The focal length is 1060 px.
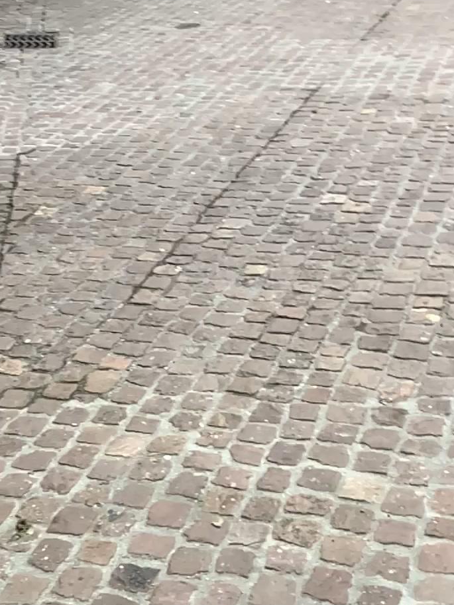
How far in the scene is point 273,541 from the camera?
7.76 feet

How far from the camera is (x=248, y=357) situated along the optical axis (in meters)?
3.14

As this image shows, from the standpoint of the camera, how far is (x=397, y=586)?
7.24 ft

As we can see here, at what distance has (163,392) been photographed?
2987 mm

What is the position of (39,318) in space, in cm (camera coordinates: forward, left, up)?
(347, 62, -5)

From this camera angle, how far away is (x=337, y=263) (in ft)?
12.2

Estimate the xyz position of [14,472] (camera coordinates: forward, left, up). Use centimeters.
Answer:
(267, 54, -43)

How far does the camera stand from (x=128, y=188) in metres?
4.60

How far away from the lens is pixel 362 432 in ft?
8.95

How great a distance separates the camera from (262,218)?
13.7 ft

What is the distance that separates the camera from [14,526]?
8.09 ft
